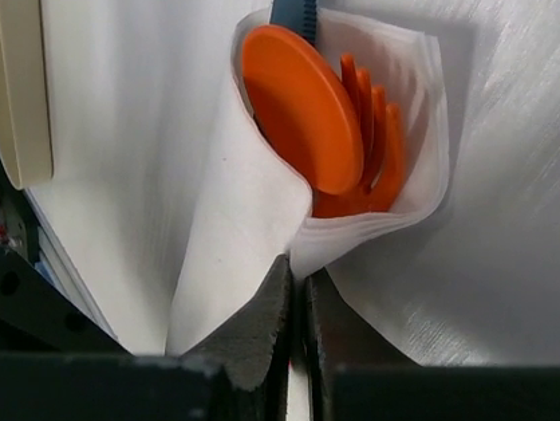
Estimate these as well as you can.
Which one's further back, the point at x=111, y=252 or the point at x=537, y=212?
The point at x=111, y=252
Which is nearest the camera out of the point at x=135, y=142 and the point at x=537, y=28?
The point at x=537, y=28
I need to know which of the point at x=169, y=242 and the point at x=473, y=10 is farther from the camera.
The point at x=169, y=242
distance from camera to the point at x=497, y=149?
Approx. 3.9 inches
